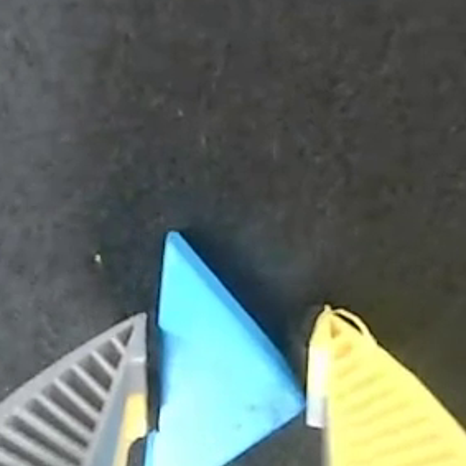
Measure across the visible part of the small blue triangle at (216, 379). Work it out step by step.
True span ≈ 2.1 cm
Edges: (161, 374), (300, 387)
Span in pixels = √((300 − 161)² + (387 − 374)²) = 140 px
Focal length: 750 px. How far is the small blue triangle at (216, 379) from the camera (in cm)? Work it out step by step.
Depth = focal length × true span / span in pixels = 750 × 2.1 / 140 = 11.2 cm
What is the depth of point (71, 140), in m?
0.098
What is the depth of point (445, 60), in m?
0.092
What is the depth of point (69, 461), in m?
0.091
